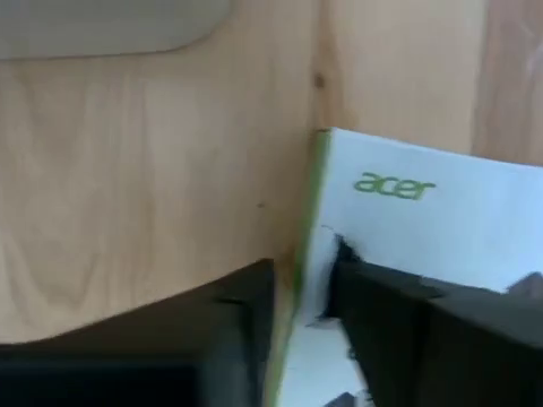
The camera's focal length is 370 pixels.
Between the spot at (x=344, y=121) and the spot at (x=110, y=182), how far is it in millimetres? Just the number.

69

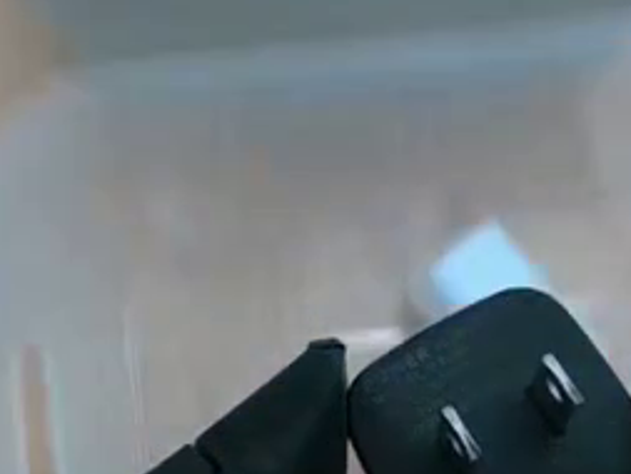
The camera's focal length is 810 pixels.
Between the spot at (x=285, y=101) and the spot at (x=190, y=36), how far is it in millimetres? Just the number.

33

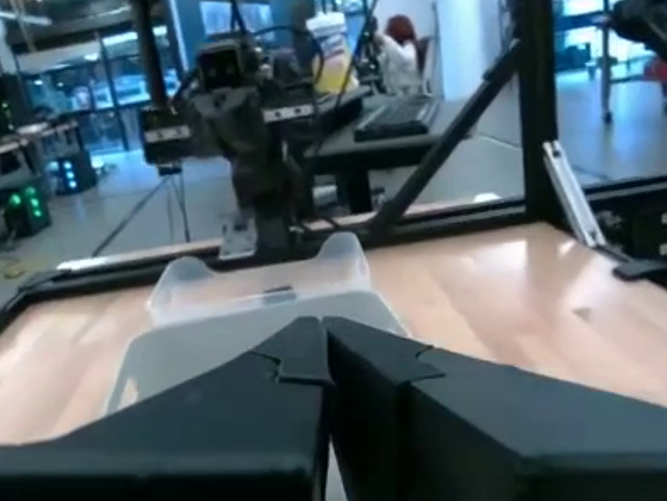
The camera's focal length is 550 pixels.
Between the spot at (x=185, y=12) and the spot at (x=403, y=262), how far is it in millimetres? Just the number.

858

